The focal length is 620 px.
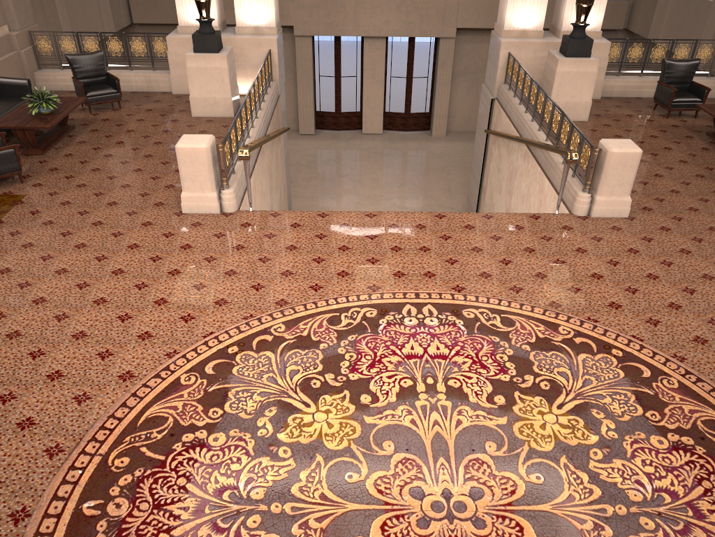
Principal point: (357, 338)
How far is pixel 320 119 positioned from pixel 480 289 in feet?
47.0

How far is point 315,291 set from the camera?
596 centimetres

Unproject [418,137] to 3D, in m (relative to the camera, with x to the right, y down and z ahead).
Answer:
(1.84, -6.07, 18.52)

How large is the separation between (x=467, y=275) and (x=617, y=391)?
1980 mm

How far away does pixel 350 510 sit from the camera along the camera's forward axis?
3.90 meters

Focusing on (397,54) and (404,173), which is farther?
(397,54)

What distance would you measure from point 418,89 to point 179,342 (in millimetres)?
15224

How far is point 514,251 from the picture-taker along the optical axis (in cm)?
665

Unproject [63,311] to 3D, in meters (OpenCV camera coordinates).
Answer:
(-2.69, -0.25, 5.63)

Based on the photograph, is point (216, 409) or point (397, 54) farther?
point (397, 54)

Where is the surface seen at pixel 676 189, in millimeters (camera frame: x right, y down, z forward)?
(4167, -1950, 8043)

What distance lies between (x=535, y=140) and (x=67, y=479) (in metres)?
7.14

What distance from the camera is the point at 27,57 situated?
11068 millimetres

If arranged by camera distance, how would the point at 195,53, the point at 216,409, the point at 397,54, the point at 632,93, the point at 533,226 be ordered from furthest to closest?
the point at 397,54 → the point at 632,93 → the point at 195,53 → the point at 533,226 → the point at 216,409

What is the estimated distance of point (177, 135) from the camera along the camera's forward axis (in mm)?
9491

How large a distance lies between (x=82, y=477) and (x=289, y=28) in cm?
1635

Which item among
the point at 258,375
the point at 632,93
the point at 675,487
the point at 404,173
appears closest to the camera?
the point at 675,487

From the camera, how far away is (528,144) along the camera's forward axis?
27.7ft

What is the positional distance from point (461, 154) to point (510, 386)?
13.8 metres

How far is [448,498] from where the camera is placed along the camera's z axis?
398 cm

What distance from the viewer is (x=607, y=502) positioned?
3.97 metres

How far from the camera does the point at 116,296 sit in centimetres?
585
